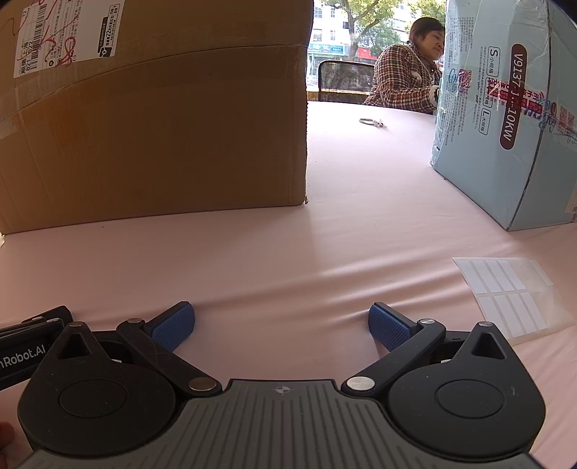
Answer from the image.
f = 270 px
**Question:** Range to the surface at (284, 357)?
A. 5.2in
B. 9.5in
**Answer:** A

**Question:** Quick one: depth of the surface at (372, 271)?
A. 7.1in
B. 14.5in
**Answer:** A

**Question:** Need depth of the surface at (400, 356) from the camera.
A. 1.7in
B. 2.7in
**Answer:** B

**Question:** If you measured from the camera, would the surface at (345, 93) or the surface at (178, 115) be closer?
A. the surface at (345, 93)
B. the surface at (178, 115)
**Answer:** B

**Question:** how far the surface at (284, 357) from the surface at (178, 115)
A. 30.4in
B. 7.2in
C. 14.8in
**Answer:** B

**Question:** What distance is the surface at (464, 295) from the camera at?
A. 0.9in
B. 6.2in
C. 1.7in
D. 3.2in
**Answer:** B

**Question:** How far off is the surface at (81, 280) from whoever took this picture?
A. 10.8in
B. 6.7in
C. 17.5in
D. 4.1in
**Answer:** B

